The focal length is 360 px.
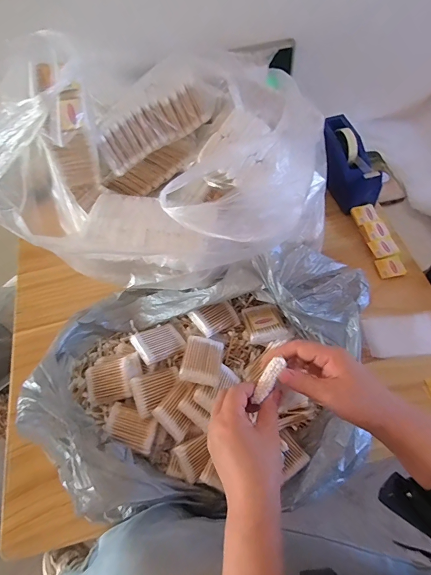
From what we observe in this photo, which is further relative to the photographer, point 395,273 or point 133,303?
point 395,273

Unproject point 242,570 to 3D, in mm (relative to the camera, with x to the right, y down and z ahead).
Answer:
(23, 233, 294)

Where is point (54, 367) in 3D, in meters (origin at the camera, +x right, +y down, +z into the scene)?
(-0.237, 0.118, 0.524)

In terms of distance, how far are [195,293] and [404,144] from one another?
72.5 cm

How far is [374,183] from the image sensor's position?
72.2 centimetres

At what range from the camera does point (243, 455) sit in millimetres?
338

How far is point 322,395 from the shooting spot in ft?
1.208

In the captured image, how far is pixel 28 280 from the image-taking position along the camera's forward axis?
72.2 centimetres

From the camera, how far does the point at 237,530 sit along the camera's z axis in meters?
0.313

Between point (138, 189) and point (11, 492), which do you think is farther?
point (138, 189)

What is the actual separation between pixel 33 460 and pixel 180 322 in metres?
0.314

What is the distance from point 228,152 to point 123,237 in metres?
0.217

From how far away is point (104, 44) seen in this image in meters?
0.673

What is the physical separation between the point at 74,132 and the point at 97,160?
0.100m

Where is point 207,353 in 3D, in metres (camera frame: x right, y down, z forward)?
(-0.011, 0.099, 0.536)

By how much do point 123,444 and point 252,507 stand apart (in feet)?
0.801

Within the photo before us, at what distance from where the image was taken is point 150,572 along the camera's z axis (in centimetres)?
37.7

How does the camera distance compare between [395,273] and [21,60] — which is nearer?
[21,60]

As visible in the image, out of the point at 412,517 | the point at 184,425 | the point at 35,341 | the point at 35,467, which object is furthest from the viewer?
the point at 35,341

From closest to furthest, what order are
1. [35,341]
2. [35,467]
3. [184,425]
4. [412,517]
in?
[412,517]
[184,425]
[35,467]
[35,341]

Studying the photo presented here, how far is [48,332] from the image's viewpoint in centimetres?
67.7

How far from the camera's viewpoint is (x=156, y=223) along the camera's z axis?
54.2 centimetres

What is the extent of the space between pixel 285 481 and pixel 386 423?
8.58 inches
